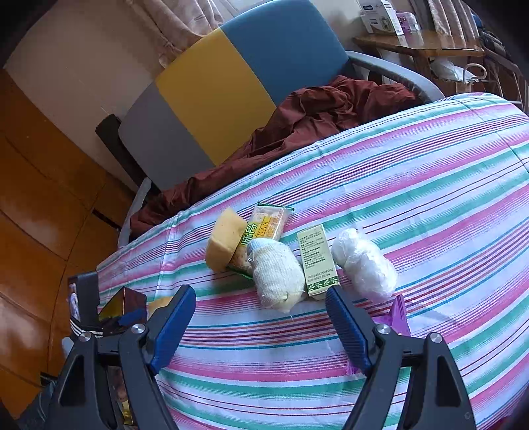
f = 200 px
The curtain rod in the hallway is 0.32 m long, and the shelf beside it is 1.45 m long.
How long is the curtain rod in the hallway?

The curtain rod in the hallway is 0.32 m long.

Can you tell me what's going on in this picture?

Several small items, including soft-looking rolls, packets and a box, lie on a bedspread in front of two dark gripper fingers, with a rumpled cloth and a padded backrest behind them.

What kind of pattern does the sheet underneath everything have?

Multicoloured stripes

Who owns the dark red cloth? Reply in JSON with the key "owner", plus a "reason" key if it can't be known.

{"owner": null, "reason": "The photo can't show who owns the cloth."}

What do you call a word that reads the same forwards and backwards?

A palindrome

How about the white knit roll located at (278, 275), does it exceed 3 centimeters across? (Y/N)

Y

